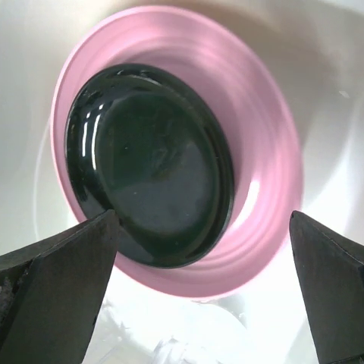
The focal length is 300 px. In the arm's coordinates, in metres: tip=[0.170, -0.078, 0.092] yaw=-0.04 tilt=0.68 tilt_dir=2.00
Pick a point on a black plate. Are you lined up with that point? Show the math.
Black plate: at (148, 162)
Going straight down, the gripper lands at: (229, 193)
Offset right in the image ≈ -0.061 m
Offset up in the image ≈ 0.014 m
Image right, in the arm's axes = (cos(yaw), sin(yaw)) = (cos(-0.04), sin(-0.04)) = (0.999, -0.040)
Image up, in the arm's axes = (-sin(yaw), cos(yaw)) = (0.040, 0.999)
Move = offset right × image right + offset up × image up = -0.061 × (0.999, -0.040) + 0.014 × (0.040, 0.999) = (-0.060, 0.016) m
Target = tip + move = (0.170, -0.078) + (-0.060, 0.016) = (0.110, -0.062) m
Distance to move = √((-0.060)² + 0.016²) = 0.062 m
Lined up (within 0.02 m)? 0.062 ≥ 0.02, so no
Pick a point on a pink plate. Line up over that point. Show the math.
Pink plate: at (257, 190)
Going straight down, the gripper lands at: (229, 193)
Offset right in the image ≈ 0.012 m
Offset up in the image ≈ -0.006 m
Image right, in the arm's axes = (cos(yaw), sin(yaw)) = (cos(-0.04), sin(-0.04)) = (0.999, -0.040)
Image up, in the arm's axes = (-sin(yaw), cos(yaw)) = (0.040, 0.999)
Move = offset right × image right + offset up × image up = 0.012 × (0.999, -0.040) + (-0.006) × (0.040, 0.999) = (0.012, -0.006) m
Target = tip + move = (0.170, -0.078) + (0.012, -0.006) = (0.182, -0.084) m
Distance to move = √(0.012² + (-0.006)²) = 0.013 m
Lined up to begin with (within 0.02 m)? 0.013 < 0.02, so yes
